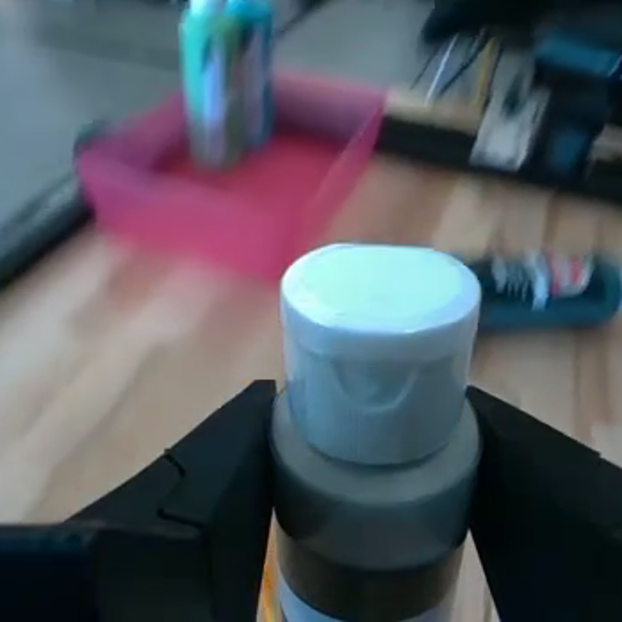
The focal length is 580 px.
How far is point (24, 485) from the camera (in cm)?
30.4
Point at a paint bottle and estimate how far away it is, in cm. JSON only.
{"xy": [375, 435], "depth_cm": 7.8}
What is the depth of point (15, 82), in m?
2.701
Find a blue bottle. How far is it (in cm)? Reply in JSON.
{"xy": [257, 27], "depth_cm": 51.8}
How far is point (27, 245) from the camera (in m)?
0.435
